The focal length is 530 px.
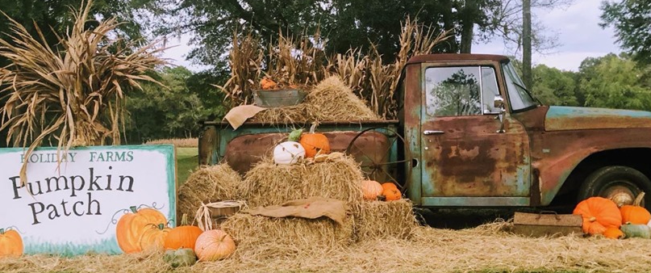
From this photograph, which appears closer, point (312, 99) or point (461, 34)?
point (312, 99)

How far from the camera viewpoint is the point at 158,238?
4350mm

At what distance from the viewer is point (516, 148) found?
16.7 feet

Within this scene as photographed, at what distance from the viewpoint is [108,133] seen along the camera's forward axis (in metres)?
4.69

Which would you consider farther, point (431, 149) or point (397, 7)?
point (397, 7)

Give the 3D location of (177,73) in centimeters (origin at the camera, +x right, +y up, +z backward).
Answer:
(-1737, 741, -6185)

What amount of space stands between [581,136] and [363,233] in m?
2.32

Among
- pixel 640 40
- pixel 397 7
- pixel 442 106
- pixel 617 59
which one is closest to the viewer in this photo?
pixel 442 106

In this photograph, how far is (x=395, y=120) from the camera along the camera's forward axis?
17.5ft

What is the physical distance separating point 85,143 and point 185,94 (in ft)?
152

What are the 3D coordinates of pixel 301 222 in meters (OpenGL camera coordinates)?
(-0.20, -0.69, -4.29)

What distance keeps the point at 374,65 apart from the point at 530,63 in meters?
7.08

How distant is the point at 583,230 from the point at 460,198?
1097 mm

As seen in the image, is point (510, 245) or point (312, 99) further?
point (312, 99)

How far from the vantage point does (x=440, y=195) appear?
16.9 ft

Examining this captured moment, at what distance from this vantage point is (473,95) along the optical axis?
524cm

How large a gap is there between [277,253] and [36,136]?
262 centimetres

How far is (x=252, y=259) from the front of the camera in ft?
13.4

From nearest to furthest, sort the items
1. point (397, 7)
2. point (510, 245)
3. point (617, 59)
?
point (510, 245) < point (397, 7) < point (617, 59)

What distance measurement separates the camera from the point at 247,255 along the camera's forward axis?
4176mm

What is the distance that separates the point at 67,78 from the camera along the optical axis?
4601 mm

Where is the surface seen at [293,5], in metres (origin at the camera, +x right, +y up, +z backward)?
(-1.06, 4.31, -17.38)

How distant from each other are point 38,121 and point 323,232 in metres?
2.95
